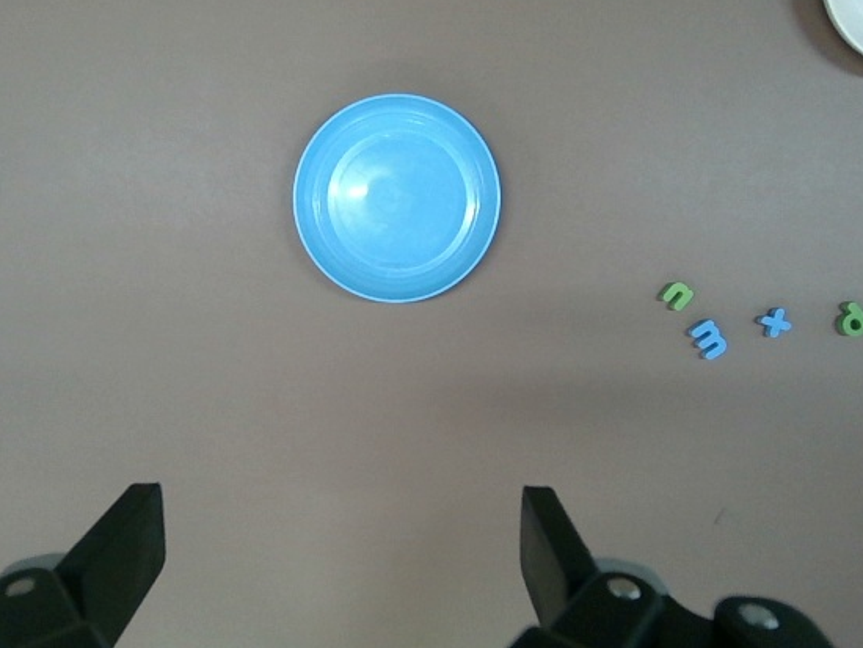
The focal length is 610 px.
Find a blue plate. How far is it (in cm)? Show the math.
Location: (397, 185)
Opposite edges: (396, 94), (396, 302)
Size in the image = 302 - 94 = 208 px
Physical size ≈ 19.9 cm
Depth = focal length * physical size / size in the image = 610 * 19.9 / 208 = 58.4 cm
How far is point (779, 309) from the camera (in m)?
0.60
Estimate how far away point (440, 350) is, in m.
0.62
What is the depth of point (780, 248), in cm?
60.1
